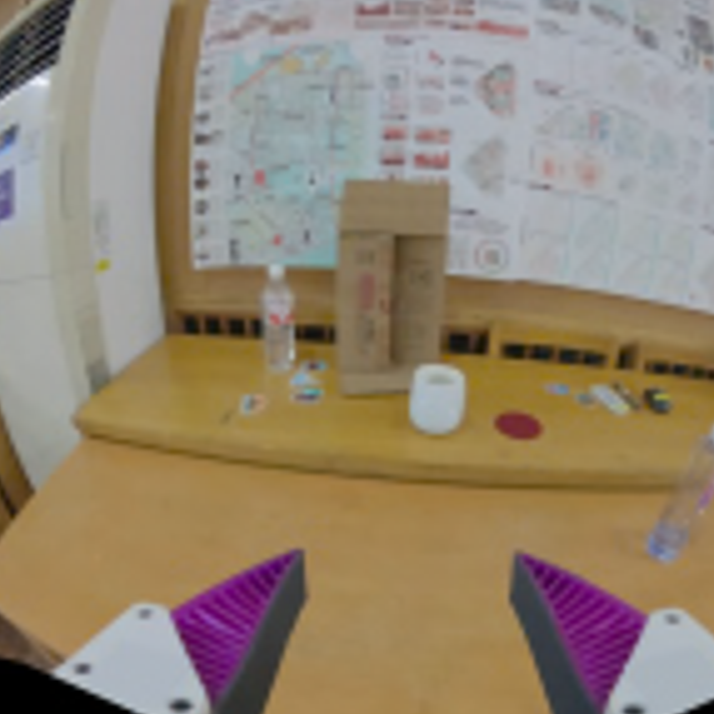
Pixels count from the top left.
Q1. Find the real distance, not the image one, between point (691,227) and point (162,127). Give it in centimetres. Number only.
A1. 141.9

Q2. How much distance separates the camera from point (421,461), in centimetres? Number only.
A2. 67.5

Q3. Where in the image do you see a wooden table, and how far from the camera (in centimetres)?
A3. (401,536), 58.2 cm

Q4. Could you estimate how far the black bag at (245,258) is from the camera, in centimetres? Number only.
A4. no black bag visible

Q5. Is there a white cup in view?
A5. yes

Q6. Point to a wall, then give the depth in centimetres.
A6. (501,62), 80.6 cm

